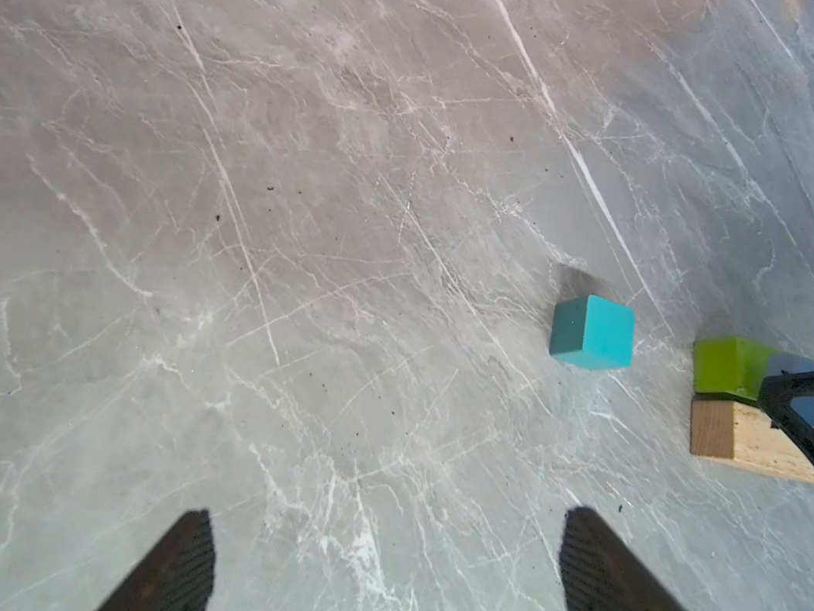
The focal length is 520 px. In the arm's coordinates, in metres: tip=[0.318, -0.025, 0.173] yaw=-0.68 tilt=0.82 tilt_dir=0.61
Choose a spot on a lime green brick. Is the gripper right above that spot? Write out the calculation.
Lime green brick: at (731, 362)
Where the gripper would land: (282, 469)
Error right in the picture: about 0.245 m
Error up in the picture: about 0.048 m
Picture right, in the arm's axes = (cos(yaw), sin(yaw)) = (cos(-0.68), sin(-0.68)) = (0.778, -0.629)
Picture up, in the arm's axes = (-sin(yaw), cos(yaw)) = (0.629, 0.778)
Move = error right * picture right + error up * picture up = 0.245 * (0.778, -0.629) + 0.048 * (0.629, 0.778) = (0.221, -0.117) m
New position = tip + move = (0.318, -0.025) + (0.221, -0.117) = (0.539, -0.142) m
Length of the move = sqrt(0.221^2 + (-0.117)^2) = 0.250 m
Lined up (within 0.02 m)? 0.250 >= 0.02, so no
